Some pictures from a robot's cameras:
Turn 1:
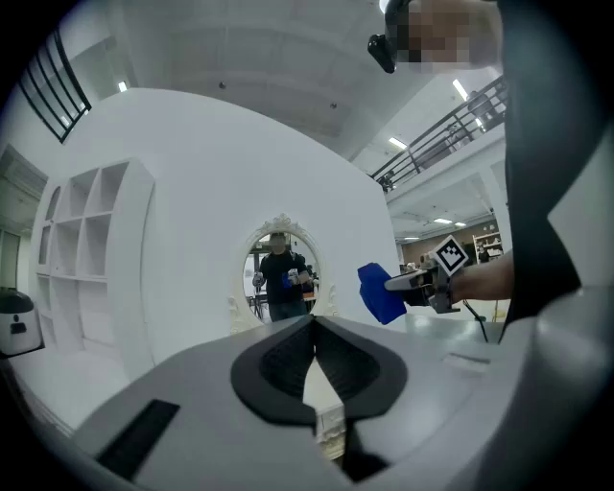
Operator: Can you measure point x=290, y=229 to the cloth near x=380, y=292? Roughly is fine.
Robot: 65 cm
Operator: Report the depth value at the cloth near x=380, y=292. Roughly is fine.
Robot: 31 cm
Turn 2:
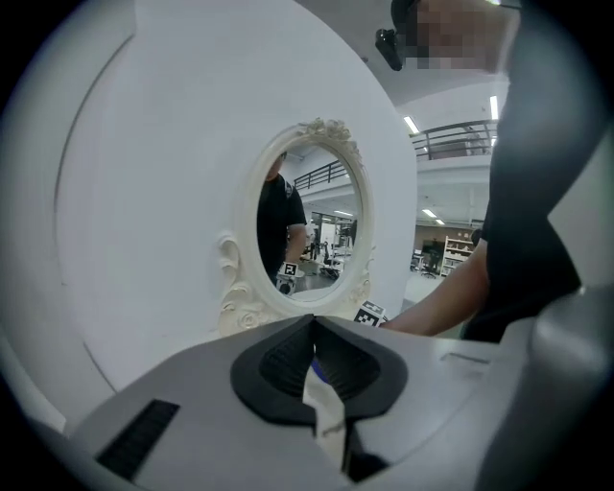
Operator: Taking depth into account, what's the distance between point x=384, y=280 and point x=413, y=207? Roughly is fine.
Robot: 68 cm
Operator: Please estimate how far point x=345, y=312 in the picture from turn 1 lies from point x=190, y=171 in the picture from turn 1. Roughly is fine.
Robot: 140 cm
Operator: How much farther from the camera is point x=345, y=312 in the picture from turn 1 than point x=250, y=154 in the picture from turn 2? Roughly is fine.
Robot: 57 cm
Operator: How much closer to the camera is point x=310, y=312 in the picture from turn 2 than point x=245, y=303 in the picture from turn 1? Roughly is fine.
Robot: 20 cm
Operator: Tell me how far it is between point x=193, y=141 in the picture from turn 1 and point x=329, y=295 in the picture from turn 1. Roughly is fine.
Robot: 146 cm
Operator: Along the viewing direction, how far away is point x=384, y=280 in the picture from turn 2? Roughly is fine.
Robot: 81 cm
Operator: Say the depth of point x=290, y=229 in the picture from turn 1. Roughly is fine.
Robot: 85 cm
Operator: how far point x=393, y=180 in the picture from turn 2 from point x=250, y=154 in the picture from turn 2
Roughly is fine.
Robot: 79 cm
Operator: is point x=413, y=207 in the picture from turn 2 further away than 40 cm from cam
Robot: yes
